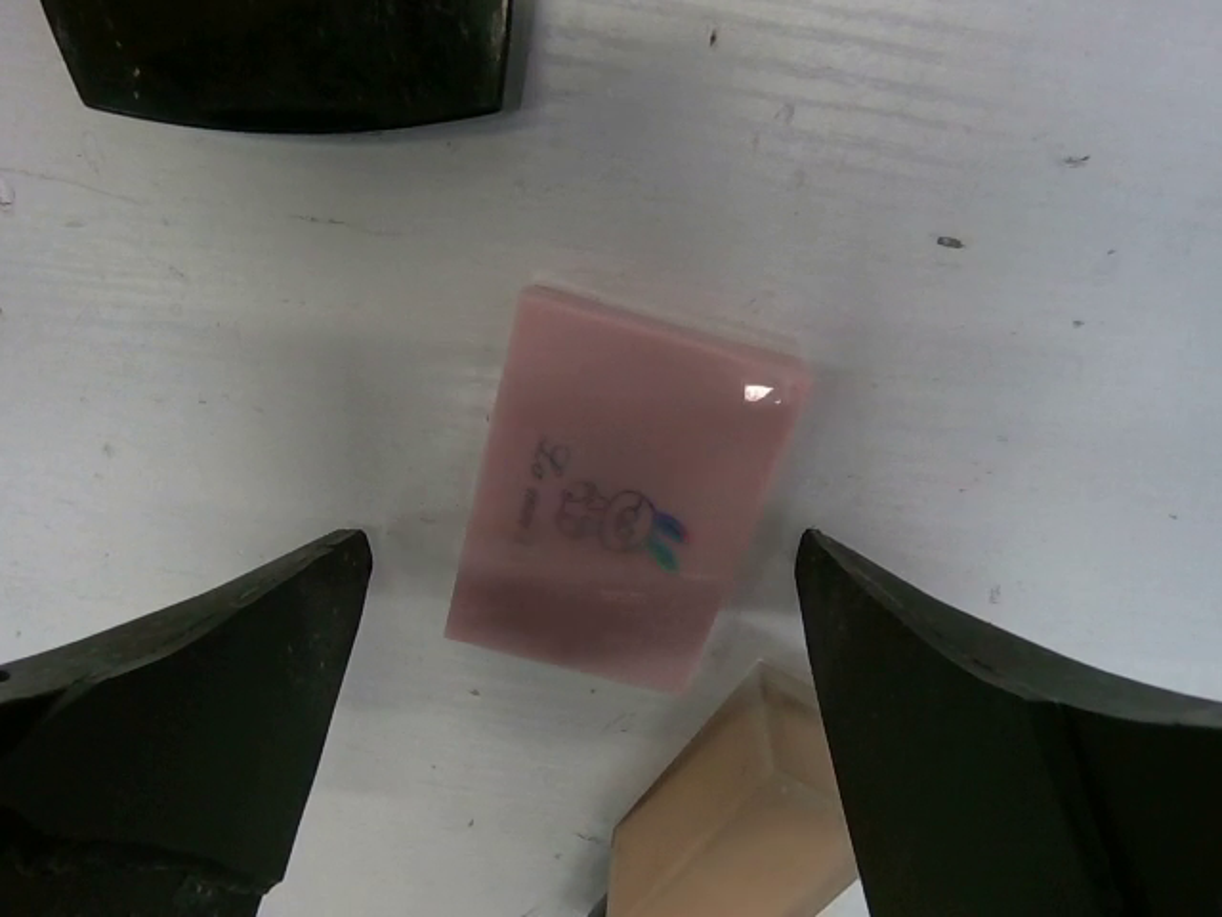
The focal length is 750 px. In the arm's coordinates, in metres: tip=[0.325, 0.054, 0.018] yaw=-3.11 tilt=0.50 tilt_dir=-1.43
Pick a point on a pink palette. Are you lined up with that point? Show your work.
Pink palette: pixel (638, 438)
Where the gripper would land: (579, 553)
Error right in the picture ≈ 0.011 m
Error up in the picture ≈ 0.027 m
Picture right, in the arm's axes = (cos(yaw), sin(yaw)) = (cos(-3.11), sin(-3.11)) = (-1.000, -0.032)
Picture up, in the arm's axes = (-sin(yaw), cos(yaw)) = (0.032, -1.000)
Move = error right · picture right + error up · picture up = 0.011 · (-1.000, -0.032) + 0.027 · (0.032, -1.000) = (-0.010, -0.027) m
Goal = tip + move = (0.325, 0.054) + (-0.010, -0.027) = (0.315, 0.027) m
Distance to move = √((-0.010)² + (-0.027)²) = 0.029 m
Lined up (within 0.02 m)? 0.029 ≥ 0.02, so no
